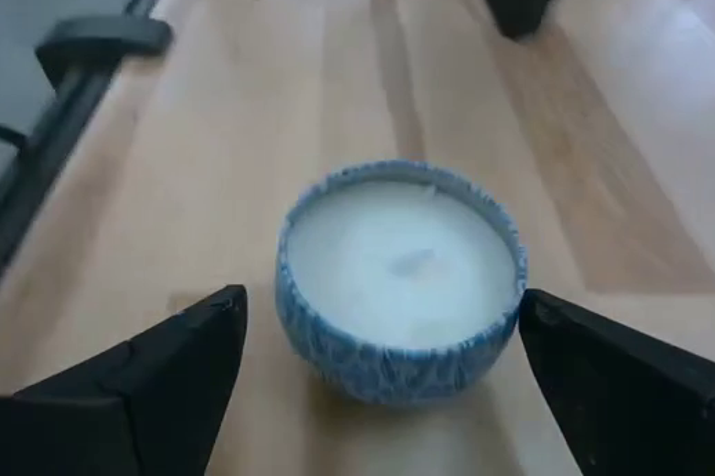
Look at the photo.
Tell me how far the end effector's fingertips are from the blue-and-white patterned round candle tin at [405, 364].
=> 2.2 cm
